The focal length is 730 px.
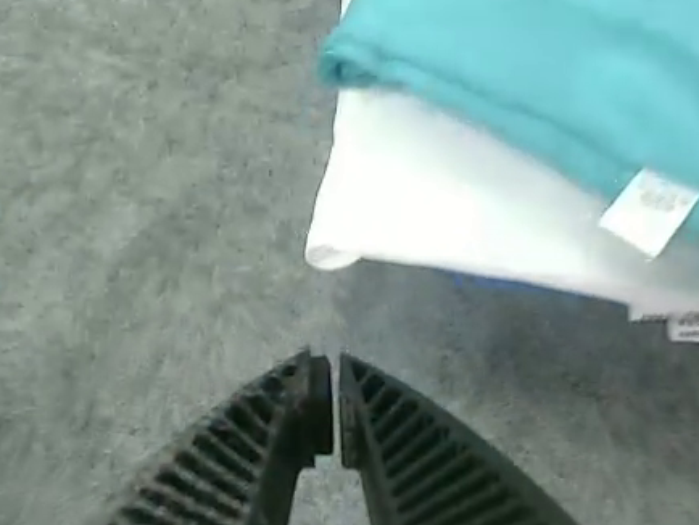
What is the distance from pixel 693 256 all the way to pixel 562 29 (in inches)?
2.43

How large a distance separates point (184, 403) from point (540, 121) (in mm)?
124

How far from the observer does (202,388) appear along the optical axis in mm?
211

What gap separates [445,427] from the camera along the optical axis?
0.108 m

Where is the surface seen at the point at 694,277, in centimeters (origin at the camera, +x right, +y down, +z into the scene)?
(8.2, 0.4, 17.2)

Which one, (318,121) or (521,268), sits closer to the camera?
(521,268)

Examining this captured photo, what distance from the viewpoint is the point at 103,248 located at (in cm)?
21.6

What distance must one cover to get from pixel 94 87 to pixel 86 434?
0.103 m

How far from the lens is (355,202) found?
0.579ft

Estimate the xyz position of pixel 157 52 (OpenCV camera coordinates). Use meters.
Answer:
(-0.060, -0.065, 0.232)

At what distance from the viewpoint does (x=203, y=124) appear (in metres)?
0.228

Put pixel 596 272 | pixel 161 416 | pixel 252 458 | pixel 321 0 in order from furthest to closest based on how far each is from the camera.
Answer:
pixel 321 0, pixel 161 416, pixel 596 272, pixel 252 458

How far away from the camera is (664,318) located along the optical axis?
0.779 ft

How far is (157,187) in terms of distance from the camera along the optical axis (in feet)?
0.728

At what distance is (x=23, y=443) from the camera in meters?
0.201

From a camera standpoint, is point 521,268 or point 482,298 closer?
point 521,268

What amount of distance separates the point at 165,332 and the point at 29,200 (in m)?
0.055

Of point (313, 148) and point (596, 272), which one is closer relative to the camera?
point (596, 272)

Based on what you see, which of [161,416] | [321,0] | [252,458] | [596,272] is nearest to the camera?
[252,458]

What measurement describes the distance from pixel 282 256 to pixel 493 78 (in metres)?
0.087

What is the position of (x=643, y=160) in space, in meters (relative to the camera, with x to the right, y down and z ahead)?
(0.065, -0.023, 0.161)

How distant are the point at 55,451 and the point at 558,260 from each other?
14.3 cm

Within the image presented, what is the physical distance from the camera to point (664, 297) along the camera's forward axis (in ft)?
0.571
